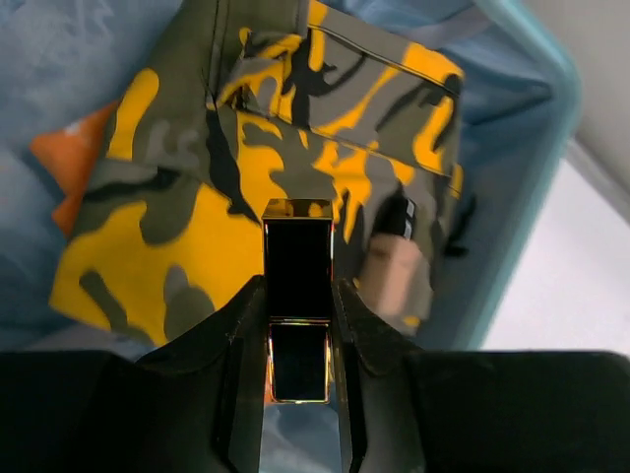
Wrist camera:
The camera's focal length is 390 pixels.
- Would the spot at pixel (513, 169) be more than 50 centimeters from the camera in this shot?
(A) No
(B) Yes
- A
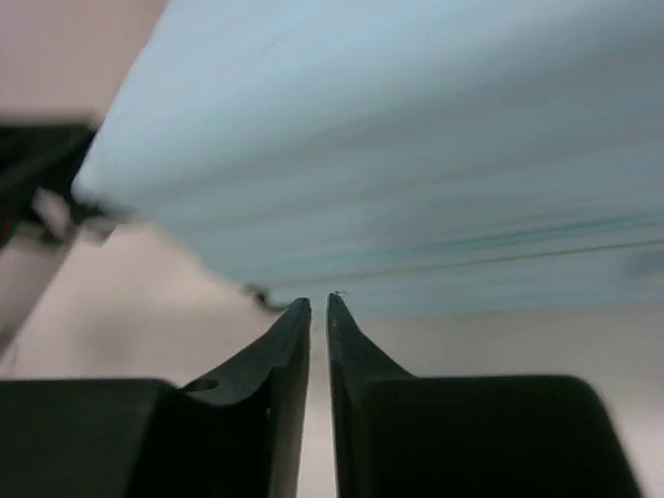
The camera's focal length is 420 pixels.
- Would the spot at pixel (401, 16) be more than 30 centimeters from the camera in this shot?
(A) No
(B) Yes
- A
